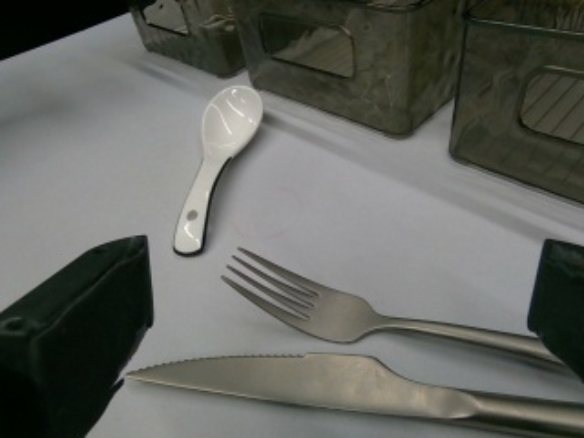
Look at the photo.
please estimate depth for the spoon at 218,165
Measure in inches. Maybe 9.2 inches.
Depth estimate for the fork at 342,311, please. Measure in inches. That's 6.4 inches.
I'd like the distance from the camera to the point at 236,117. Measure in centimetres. Estimated at 26.5 centimetres.
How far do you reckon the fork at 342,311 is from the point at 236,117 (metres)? Best guess: 0.158 metres.
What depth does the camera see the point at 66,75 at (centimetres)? That's 41.7 centimetres.
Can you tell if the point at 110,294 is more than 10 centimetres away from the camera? nope
